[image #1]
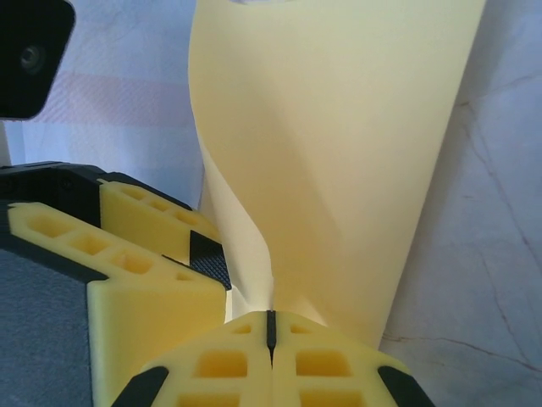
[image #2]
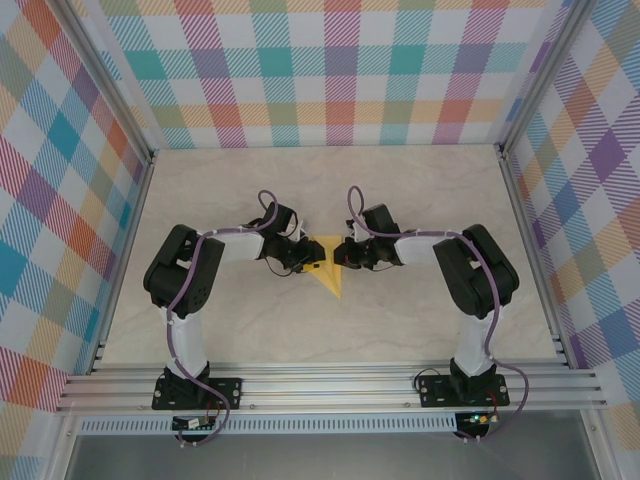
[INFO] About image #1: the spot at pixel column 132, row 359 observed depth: 8.3 cm.
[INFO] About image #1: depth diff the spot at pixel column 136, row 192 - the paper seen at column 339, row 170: 4.7 cm.
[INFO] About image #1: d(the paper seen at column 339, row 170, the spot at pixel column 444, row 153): 2.6 cm.
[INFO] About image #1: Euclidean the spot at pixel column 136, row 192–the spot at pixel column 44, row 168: 3.4 cm.
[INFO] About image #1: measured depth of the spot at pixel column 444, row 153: 7.2 cm.
